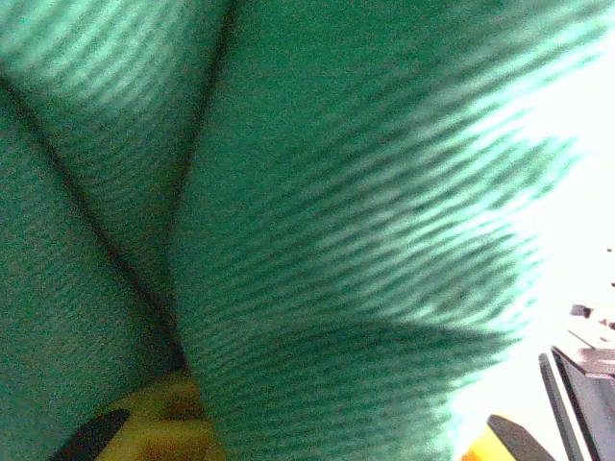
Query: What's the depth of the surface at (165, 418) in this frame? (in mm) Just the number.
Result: 63
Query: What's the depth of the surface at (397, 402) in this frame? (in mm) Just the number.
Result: 47
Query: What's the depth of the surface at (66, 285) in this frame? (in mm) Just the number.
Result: 64
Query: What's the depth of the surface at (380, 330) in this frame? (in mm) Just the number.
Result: 48
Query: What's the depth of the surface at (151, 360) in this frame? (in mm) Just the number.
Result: 76
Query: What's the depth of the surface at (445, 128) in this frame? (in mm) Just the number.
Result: 38
